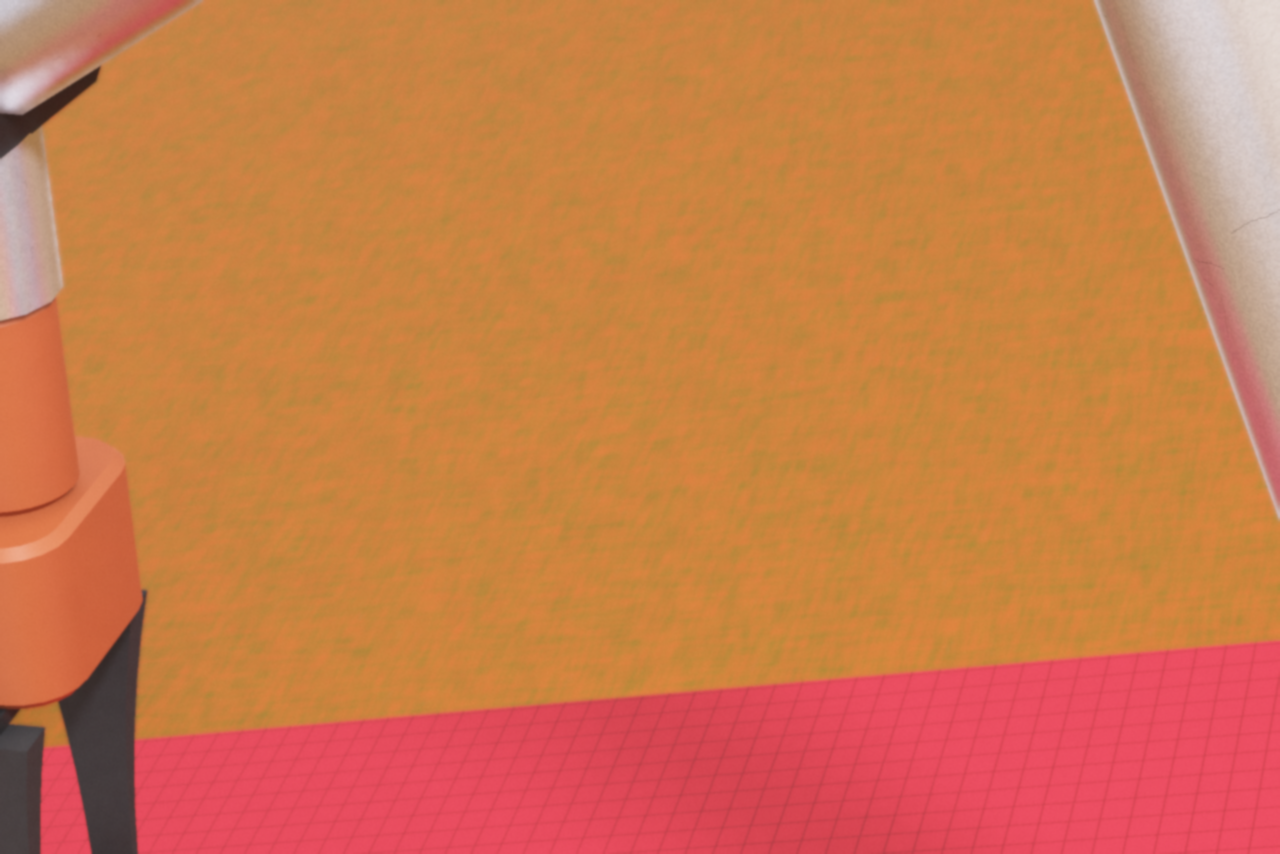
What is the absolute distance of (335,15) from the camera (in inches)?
169.57

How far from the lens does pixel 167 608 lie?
313.0 cm

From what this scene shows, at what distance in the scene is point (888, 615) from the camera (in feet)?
9.158

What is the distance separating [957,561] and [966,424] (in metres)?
0.217

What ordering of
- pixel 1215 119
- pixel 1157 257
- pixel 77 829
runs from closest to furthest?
pixel 1215 119 < pixel 77 829 < pixel 1157 257

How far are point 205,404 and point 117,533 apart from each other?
2.420 metres

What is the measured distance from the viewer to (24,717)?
3033 millimetres

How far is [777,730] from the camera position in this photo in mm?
1334

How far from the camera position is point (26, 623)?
102.4 cm

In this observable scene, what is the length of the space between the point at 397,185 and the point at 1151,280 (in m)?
0.975

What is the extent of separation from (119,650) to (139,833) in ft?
0.992

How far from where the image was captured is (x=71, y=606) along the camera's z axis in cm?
103.3

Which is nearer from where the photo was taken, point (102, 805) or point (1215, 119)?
point (1215, 119)

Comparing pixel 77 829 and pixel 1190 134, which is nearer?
pixel 1190 134

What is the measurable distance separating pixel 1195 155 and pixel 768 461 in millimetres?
2334

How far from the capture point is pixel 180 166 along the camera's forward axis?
402.3cm

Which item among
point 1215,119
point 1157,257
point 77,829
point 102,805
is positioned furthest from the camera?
point 1157,257

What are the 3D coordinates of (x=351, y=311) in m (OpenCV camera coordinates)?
(-0.288, -0.115, 3.559)

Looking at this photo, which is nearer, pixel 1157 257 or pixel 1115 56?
pixel 1115 56

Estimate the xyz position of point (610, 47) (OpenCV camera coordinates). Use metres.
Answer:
(-0.033, -0.424, 3.973)

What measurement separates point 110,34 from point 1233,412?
2.092 m

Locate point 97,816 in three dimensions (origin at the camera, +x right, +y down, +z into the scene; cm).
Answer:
(-17.4, 12.5, 114.0)

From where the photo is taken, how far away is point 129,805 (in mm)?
1136
